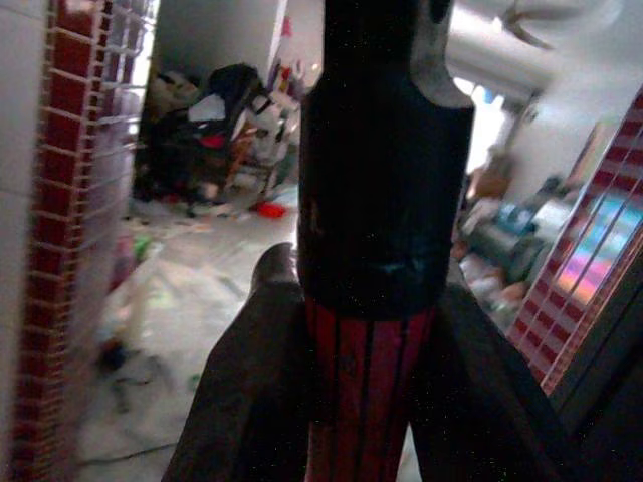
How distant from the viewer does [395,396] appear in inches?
2.71

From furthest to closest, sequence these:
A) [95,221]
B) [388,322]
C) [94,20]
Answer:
[95,221], [94,20], [388,322]

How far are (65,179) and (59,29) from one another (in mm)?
184

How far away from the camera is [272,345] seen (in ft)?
0.202

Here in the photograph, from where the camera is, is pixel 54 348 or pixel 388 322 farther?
pixel 54 348

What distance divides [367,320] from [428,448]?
2.4 cm

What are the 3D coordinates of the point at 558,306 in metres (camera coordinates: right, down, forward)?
(0.457, 0.132, 0.800)

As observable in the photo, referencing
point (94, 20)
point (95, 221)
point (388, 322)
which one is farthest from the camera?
point (95, 221)

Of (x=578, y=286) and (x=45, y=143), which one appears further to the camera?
(x=578, y=286)

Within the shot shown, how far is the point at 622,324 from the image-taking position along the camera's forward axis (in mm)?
701

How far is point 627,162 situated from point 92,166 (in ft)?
2.934

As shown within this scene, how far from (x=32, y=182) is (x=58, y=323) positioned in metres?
0.222

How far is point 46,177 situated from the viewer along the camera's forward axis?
1.821ft

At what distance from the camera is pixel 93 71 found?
20.08 inches

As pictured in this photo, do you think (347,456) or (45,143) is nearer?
(347,456)

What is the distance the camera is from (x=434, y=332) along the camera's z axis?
6.6 centimetres

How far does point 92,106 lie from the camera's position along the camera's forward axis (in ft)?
1.738

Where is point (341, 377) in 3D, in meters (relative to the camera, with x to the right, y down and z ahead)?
(0.003, 0.022, 0.067)

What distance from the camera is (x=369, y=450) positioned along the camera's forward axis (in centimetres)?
7.7

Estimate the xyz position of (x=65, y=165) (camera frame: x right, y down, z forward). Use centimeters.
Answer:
(-34.5, -9.9, 54.9)

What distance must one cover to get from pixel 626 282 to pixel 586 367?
6.66 inches

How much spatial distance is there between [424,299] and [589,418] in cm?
92.8

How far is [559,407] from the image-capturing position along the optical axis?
769 mm
